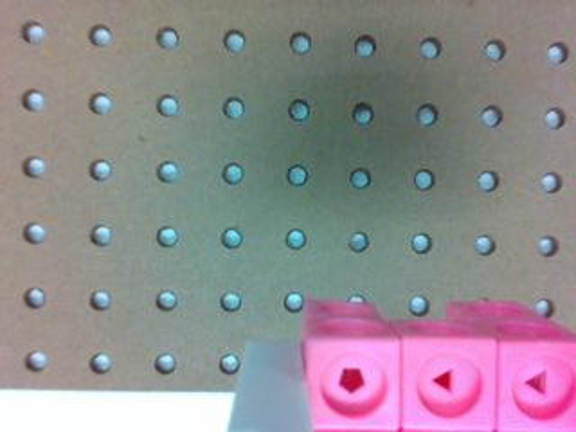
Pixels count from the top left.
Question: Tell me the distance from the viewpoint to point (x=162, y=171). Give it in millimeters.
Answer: Depth: 216 mm.

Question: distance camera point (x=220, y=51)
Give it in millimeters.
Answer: Roughly 212 mm.

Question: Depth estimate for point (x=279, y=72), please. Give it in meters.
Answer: Depth: 0.213 m.

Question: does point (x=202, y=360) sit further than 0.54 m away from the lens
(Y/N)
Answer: N

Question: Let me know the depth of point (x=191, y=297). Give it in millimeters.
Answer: Its depth is about 218 mm.

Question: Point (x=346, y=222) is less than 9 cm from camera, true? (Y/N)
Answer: N

